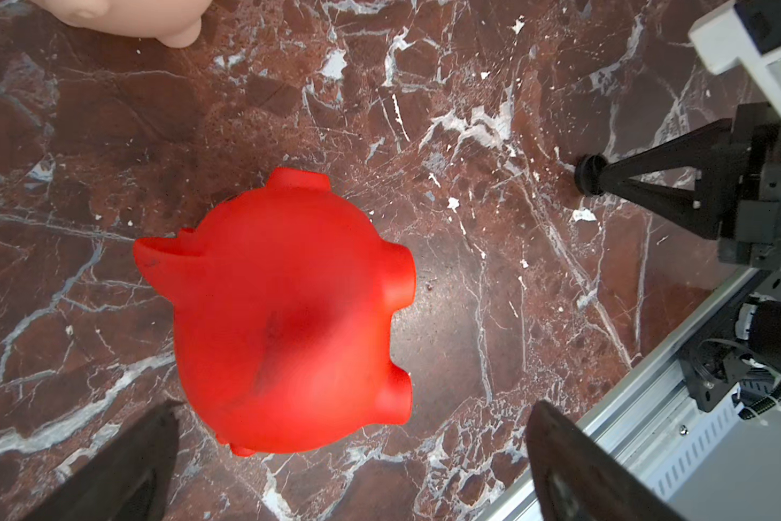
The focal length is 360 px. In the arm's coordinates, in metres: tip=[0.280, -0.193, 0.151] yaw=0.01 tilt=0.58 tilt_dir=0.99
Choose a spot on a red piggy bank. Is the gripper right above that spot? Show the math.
Red piggy bank: pixel (288, 311)
Where the gripper would land: (315, 370)
Error right in the picture: about -0.009 m
Error up in the picture: about 0.019 m
Picture right, in the arm's axes = (cos(yaw), sin(yaw)) = (cos(0.01), sin(0.01)) = (1.000, 0.010)
Picture up, in the arm's axes = (-sin(yaw), cos(yaw)) = (-0.010, 1.000)
Move = error right * picture right + error up * picture up = -0.009 * (1.000, 0.010) + 0.019 * (-0.010, 1.000) = (-0.009, 0.019) m
New position = tip + move = (0.280, -0.193) + (-0.009, 0.019) = (0.271, -0.174) m
Length of the move = sqrt((-0.009)^2 + 0.019^2) = 0.021 m
Lined up (within 0.02 m)? 0.021 >= 0.02, so no
